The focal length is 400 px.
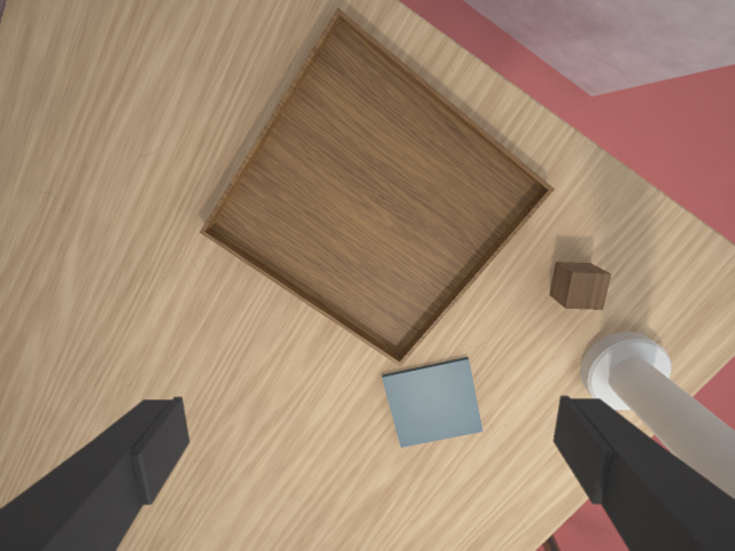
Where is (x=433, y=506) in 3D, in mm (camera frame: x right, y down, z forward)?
(86, 303, 523)

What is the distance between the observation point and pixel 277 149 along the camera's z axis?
0.384 metres

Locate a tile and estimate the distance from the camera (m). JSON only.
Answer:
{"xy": [433, 402], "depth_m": 0.467}

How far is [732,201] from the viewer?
1270 millimetres

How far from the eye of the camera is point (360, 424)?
48.4cm

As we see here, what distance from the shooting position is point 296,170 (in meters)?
0.390

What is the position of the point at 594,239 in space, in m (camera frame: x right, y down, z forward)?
(0.233, -0.037, 0.411)

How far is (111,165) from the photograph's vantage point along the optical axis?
393mm

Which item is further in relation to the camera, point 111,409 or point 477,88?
point 111,409

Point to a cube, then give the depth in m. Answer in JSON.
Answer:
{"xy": [579, 285], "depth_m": 0.387}

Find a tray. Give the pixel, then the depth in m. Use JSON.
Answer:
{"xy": [372, 194], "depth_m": 0.396}

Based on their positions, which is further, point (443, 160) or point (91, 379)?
point (91, 379)

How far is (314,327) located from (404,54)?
28.7cm

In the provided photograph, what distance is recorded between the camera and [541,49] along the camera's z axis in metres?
1.100

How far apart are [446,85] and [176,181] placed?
0.277 metres

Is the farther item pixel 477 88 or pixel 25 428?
pixel 25 428

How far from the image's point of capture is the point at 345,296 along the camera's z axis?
43.0 cm

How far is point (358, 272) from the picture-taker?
1.383ft

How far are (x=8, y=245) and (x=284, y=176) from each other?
303 mm

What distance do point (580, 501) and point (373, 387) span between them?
1.040 feet
